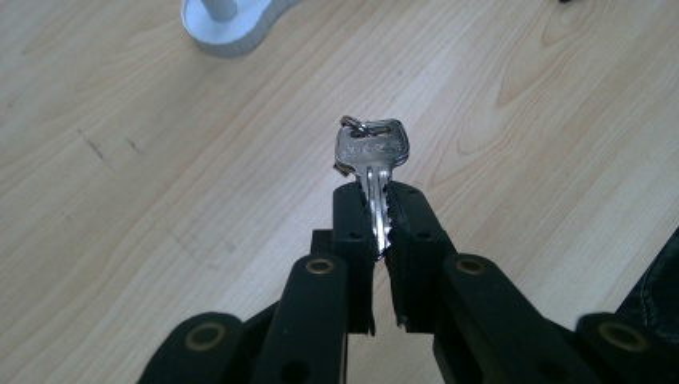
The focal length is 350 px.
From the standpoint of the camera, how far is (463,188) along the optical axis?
0.220 meters

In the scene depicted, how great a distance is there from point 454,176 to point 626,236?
0.355 ft

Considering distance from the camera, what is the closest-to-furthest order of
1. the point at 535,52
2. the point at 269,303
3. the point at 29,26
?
the point at 269,303 → the point at 535,52 → the point at 29,26

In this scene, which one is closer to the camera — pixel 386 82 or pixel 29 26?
pixel 386 82

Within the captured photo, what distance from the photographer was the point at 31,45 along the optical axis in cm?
25.5

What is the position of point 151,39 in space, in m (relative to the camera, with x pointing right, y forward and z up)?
(-0.137, 0.251, 0.112)

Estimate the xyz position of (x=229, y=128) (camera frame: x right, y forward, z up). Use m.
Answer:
(-0.074, 0.235, 0.043)

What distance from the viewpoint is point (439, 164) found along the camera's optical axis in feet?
0.733

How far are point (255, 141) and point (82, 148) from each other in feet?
0.397

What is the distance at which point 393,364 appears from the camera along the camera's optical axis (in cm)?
20.1

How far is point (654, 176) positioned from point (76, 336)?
14.65 inches

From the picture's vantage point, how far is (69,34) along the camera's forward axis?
25.5 cm

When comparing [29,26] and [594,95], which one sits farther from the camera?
[29,26]

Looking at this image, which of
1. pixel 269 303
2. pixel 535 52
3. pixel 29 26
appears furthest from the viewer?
pixel 29 26

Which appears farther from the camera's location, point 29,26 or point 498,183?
point 29,26

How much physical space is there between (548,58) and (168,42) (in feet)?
0.874

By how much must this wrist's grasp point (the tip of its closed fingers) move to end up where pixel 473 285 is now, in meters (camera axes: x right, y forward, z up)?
(0.016, -0.046, -0.011)

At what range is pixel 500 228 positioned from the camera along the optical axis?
0.701 feet

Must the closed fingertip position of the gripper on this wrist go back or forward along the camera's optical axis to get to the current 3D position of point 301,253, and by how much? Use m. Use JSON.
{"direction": "forward", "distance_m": 0.103}

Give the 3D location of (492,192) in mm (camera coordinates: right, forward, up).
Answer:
(96, 218, 0)

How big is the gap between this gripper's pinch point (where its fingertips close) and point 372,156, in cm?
2.3

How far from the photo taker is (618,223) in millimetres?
210

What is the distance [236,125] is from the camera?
0.235 meters

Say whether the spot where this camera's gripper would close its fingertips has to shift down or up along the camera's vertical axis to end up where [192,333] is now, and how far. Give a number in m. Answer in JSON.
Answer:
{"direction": "down", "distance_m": 0.016}

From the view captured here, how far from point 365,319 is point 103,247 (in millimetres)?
213

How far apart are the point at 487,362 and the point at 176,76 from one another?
0.851 ft

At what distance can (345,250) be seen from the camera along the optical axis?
80 mm
